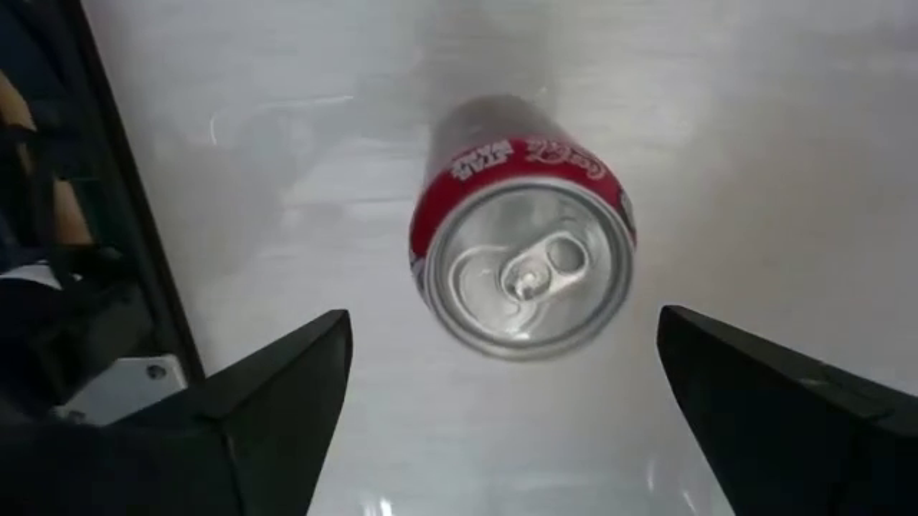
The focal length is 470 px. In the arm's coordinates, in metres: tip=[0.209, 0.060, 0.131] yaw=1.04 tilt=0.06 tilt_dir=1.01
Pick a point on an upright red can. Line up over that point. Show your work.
Upright red can: at (524, 265)
Spot straight below the gripper: (492, 294)
Error right in the picture ≈ 0.009 m
Error up in the picture ≈ 0.009 m
Picture right, in the arm's axes = (cos(yaw), sin(yaw)) = (cos(1.04), sin(1.04)) = (0.506, 0.862)
Picture up, in the arm's axes = (-sin(yaw), cos(yaw)) = (-0.862, 0.506)
Move = error right * picture right + error up * picture up = 0.009 * (0.506, 0.862) + 0.009 * (-0.862, 0.506) = (-0.003, 0.012) m
New position = tip + move = (0.209, 0.060) + (-0.003, 0.012) = (0.206, 0.072) m
Distance to move = sqrt((-0.003)^2 + 0.012^2) = 0.012 m
Lined up to begin with (within 0.02 m)? 0.012 < 0.02, so yes
